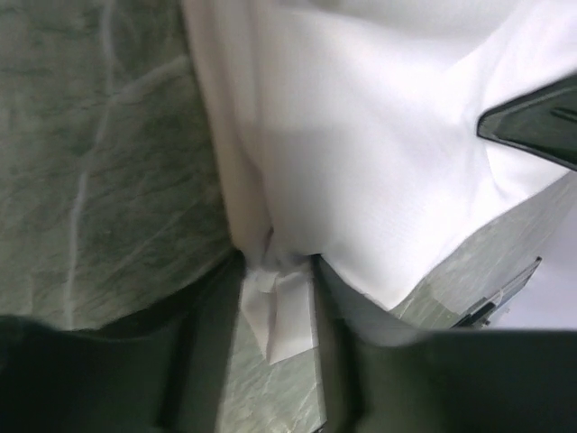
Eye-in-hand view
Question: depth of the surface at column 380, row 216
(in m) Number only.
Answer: 0.179

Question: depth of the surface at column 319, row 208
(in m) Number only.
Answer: 0.151

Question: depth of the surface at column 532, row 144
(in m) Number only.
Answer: 0.193

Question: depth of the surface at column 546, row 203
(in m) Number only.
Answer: 0.471

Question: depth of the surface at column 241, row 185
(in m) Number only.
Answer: 0.129

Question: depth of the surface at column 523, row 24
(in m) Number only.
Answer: 0.177

